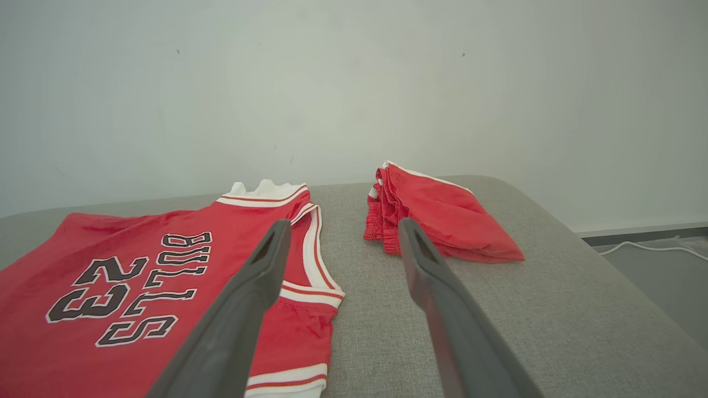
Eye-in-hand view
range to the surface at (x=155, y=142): 0.59 meters
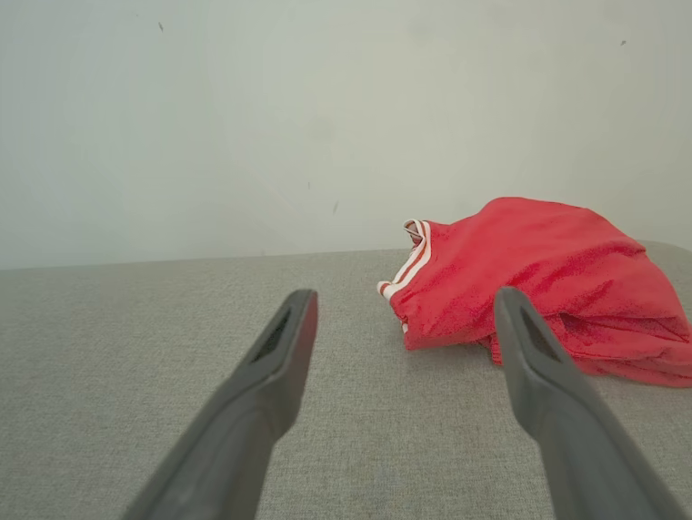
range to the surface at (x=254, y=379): 0.09 meters
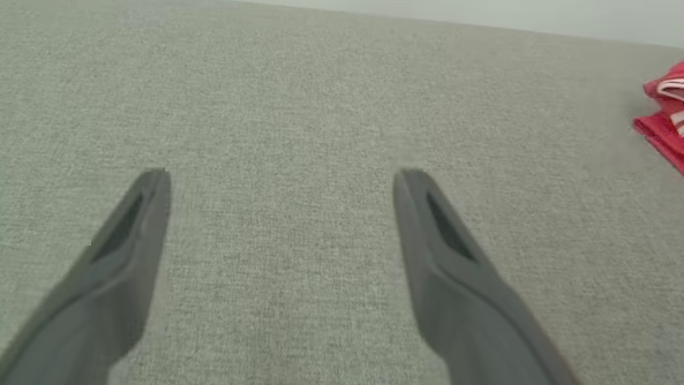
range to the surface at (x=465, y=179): 0.28 meters
